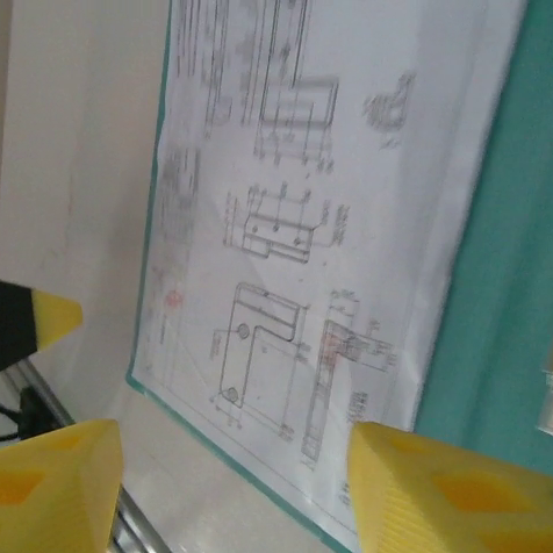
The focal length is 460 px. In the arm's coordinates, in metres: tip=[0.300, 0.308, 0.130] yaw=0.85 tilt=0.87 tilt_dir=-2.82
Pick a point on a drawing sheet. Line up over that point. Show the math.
Drawing sheet: pixel (325, 128)
Where the gripper would land: (456, 351)
Gap right in the picture ≈ -0.062 m
Gap up in the picture ≈ 0.096 m
Picture right, in the arm's axes = (cos(yaw), sin(yaw)) = (cos(0.85), sin(0.85)) = (0.660, 0.751)
Picture up, in the arm's axes = (-sin(yaw), cos(yaw)) = (-0.751, 0.660)
Move = gap right × picture right + gap up × picture up = -0.062 × (0.660, 0.751) + 0.096 × (-0.751, 0.660) = (-0.113, 0.017) m
Goal = tip + move = (0.300, 0.308) + (-0.113, 0.017) = (0.187, 0.325) m
Distance to move = √((-0.113)² + 0.017²) = 0.114 m
Lined up before the move (within 0.02 m)? 0.114 ≥ 0.02, so no
